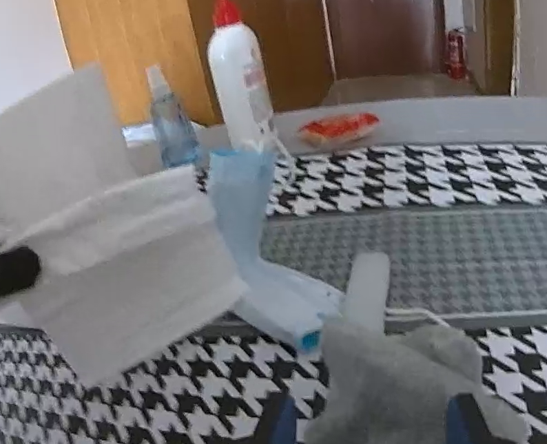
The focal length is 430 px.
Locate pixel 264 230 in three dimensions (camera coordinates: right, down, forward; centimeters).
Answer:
(-0.7, 0.6, 32.4)

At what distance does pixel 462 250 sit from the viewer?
0.803ft

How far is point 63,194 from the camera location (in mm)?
308

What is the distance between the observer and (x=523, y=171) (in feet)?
1.02

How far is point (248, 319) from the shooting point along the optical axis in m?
0.23

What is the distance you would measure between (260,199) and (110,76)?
1563 millimetres

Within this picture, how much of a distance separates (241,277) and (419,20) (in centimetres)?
375.5

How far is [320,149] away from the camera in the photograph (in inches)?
16.95

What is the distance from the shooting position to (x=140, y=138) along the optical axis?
4.929 ft

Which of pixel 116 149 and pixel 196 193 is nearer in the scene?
pixel 196 193

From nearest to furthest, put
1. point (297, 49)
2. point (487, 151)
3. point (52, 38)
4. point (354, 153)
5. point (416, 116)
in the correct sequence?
point (487, 151)
point (354, 153)
point (416, 116)
point (52, 38)
point (297, 49)

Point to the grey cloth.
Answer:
(397, 425)

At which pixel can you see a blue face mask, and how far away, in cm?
[239,197], 24.9 cm

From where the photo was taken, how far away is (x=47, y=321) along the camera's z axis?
189 millimetres

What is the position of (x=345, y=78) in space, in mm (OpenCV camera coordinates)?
(609, -1350, 3758)

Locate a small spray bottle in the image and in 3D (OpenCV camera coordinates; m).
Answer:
(167, 116), at (-0.125, -0.123, 0.469)

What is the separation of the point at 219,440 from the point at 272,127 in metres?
0.35

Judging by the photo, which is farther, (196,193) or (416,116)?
(416,116)

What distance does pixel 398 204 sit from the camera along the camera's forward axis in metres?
0.31

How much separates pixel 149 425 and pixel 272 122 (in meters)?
0.34

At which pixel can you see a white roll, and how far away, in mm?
[37, 160], 284 mm
